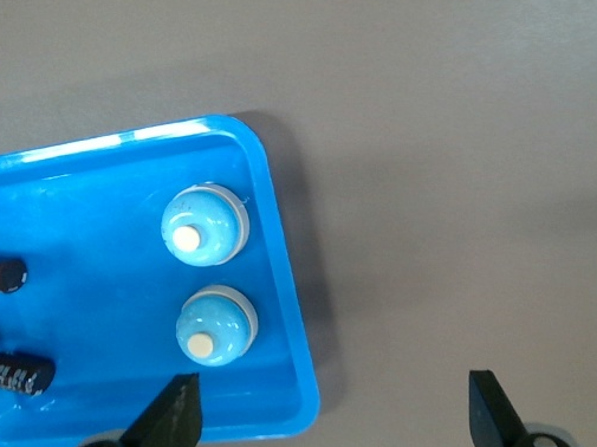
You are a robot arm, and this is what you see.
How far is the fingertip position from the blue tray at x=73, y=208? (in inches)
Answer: ~12.6 inches
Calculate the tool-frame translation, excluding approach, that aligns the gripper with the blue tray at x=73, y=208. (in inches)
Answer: left by 9.0 inches, up by 1.5 inches
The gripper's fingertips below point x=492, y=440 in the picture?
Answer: no
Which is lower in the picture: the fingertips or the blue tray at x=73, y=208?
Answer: the fingertips
